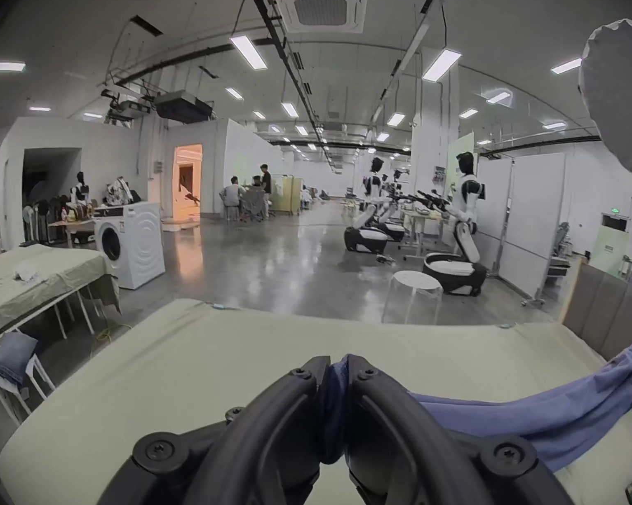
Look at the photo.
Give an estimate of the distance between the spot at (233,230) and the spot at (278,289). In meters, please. 3.4
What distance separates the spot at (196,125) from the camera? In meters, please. 6.1
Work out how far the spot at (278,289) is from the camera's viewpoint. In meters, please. 2.4
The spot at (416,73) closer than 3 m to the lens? no
